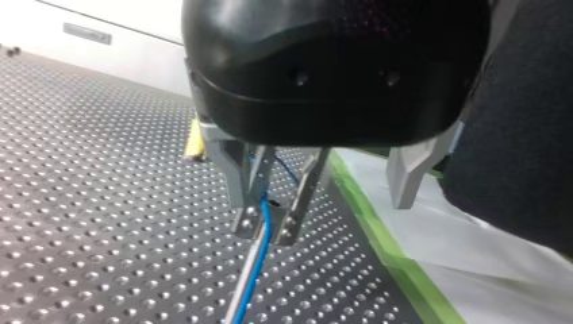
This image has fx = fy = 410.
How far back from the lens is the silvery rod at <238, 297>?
Roughly 8 inches.
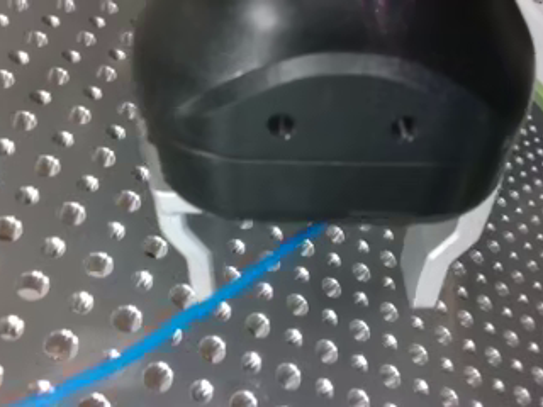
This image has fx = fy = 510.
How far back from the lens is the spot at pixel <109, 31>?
Roughly 9 inches.
